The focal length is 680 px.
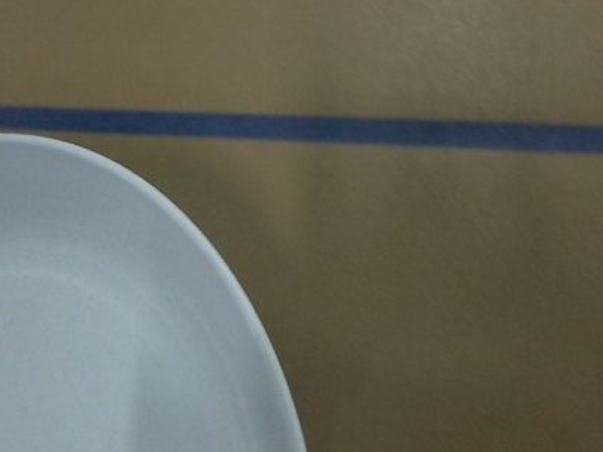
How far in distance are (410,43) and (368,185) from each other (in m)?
0.056

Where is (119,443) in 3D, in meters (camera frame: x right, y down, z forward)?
(-0.054, 0.065, 0.204)

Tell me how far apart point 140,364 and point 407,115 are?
12.3 centimetres

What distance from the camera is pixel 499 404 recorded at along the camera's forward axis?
210 millimetres

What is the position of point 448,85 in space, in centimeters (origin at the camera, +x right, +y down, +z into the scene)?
(5.2, -5.0, 24.1)

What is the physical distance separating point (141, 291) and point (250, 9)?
0.122 metres

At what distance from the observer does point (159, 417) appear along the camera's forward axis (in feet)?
0.665

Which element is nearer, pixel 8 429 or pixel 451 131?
pixel 8 429

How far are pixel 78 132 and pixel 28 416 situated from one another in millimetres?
107

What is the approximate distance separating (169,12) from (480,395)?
7.17 inches

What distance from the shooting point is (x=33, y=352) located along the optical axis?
21.4cm

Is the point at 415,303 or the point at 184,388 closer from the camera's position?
the point at 184,388

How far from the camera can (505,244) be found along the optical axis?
0.732 ft

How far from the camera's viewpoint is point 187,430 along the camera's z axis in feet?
0.656

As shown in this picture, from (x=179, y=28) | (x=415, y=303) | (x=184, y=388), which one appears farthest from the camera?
(x=179, y=28)

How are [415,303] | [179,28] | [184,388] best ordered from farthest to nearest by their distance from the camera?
[179,28] → [415,303] → [184,388]

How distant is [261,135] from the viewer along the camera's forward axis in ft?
0.808

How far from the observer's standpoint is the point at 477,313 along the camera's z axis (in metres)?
0.218

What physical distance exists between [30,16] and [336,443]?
0.210m

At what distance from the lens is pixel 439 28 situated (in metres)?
0.247

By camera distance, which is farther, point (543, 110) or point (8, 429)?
point (543, 110)

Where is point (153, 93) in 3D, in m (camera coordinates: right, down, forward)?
(-0.058, -0.052, 0.258)

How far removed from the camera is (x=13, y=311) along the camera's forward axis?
0.712ft
